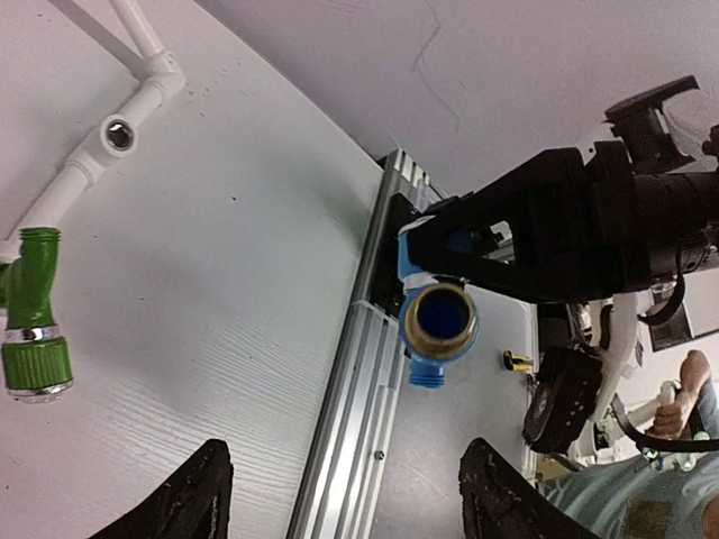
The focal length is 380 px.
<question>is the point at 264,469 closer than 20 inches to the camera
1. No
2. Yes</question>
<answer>2. Yes</answer>
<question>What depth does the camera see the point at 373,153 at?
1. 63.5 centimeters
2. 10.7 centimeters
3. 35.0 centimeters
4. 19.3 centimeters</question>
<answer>1. 63.5 centimeters</answer>
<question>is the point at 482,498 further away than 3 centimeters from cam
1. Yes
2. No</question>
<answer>1. Yes</answer>
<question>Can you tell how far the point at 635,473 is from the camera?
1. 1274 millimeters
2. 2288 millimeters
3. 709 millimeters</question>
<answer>3. 709 millimeters</answer>
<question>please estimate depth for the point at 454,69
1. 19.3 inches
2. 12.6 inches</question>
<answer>1. 19.3 inches</answer>
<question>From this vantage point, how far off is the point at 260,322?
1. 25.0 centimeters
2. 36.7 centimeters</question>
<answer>2. 36.7 centimeters</answer>
